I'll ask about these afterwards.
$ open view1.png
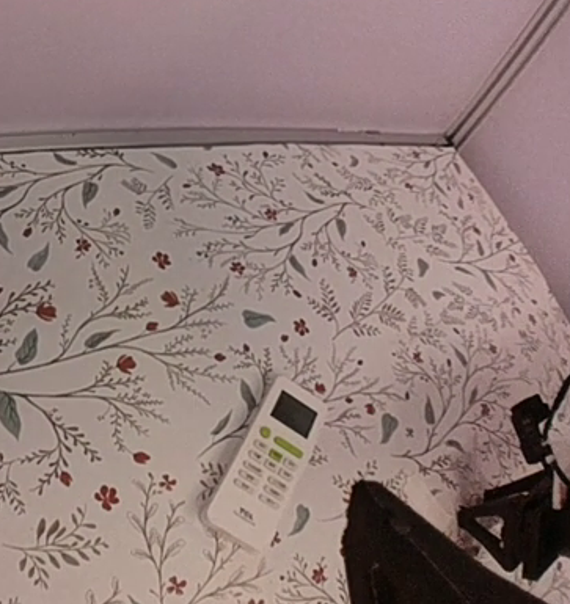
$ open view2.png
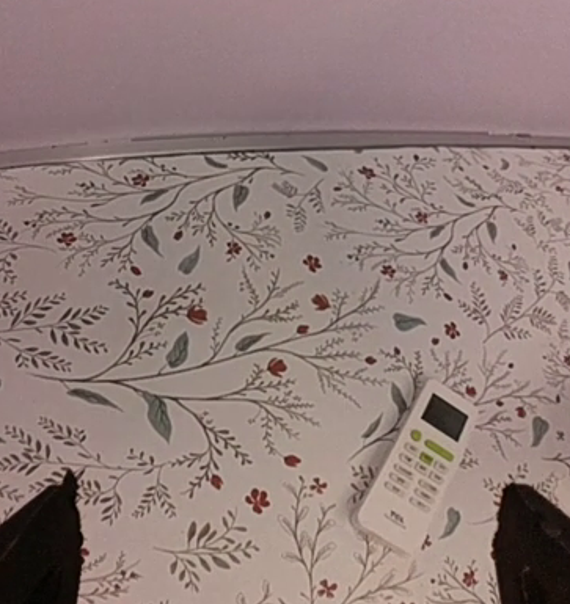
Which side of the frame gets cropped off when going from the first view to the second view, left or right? right
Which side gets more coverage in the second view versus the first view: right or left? left
